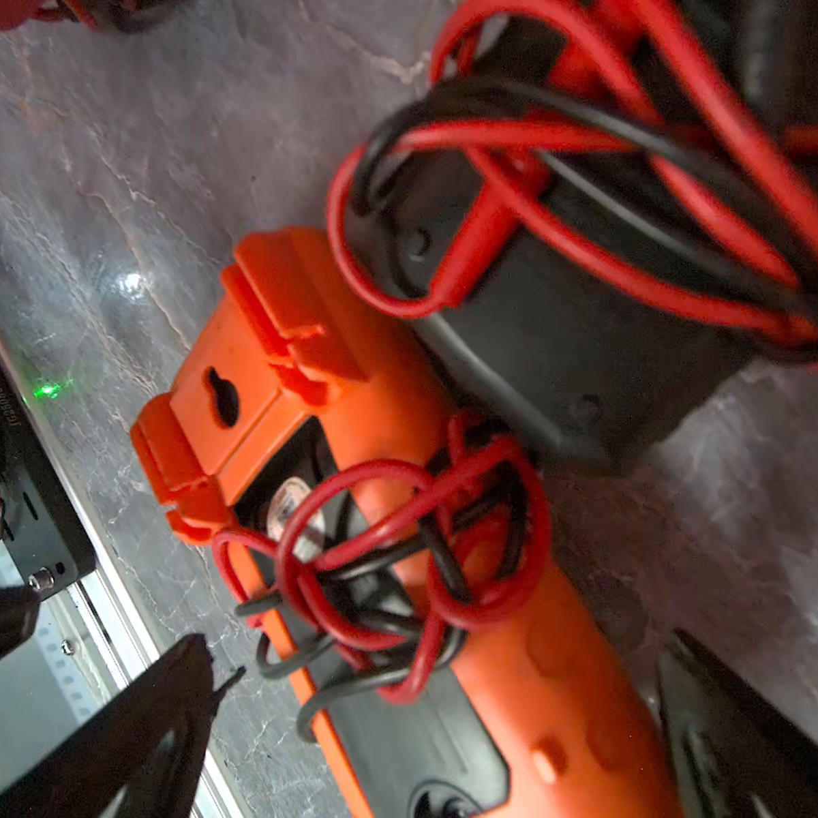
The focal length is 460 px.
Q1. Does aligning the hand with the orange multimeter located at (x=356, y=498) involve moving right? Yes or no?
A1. no

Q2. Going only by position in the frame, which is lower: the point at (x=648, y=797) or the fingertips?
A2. The point at (x=648, y=797) is lower in the frame.

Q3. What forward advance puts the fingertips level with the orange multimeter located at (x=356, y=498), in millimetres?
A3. About 19 mm along the axis.

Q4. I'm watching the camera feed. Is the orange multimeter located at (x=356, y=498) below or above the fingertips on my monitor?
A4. In the photo, the orange multimeter located at (x=356, y=498) is above the fingertips.

